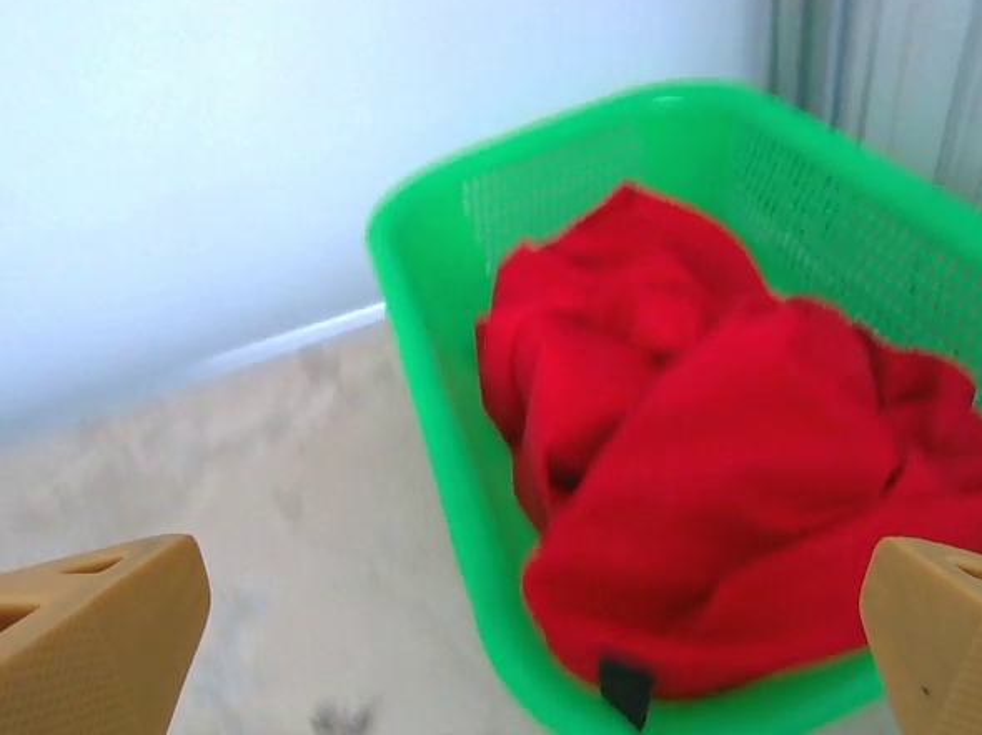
Would shoving the inside-out t-shirt located at (733, 469) leftward bring it closer to the middle of the picture?
yes
From which side should air be blown at the inside-out t-shirt located at (733, 469) to move it toward the photo's middle, left or right?
right
